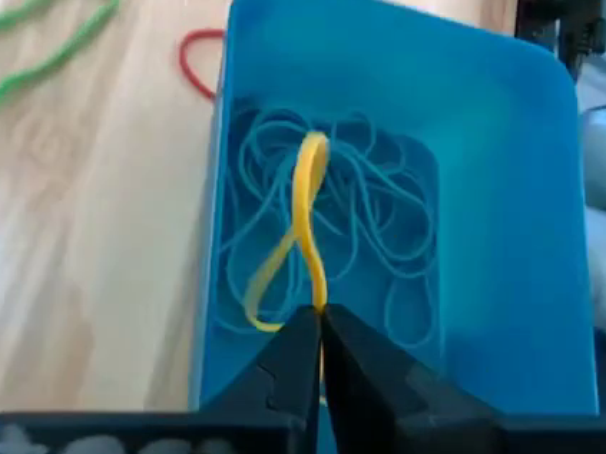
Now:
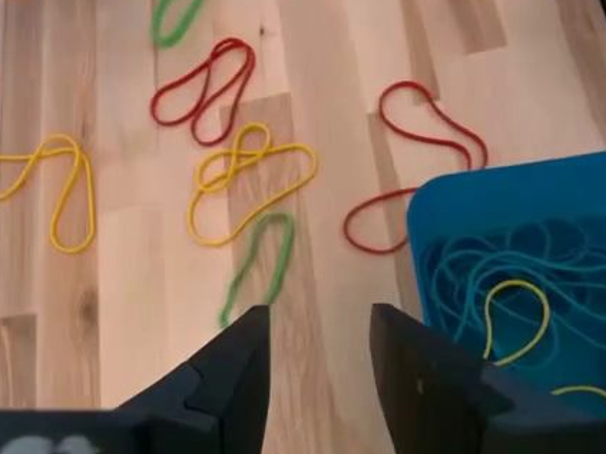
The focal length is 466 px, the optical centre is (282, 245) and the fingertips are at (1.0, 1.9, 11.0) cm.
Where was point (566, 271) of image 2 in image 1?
[381, 179]
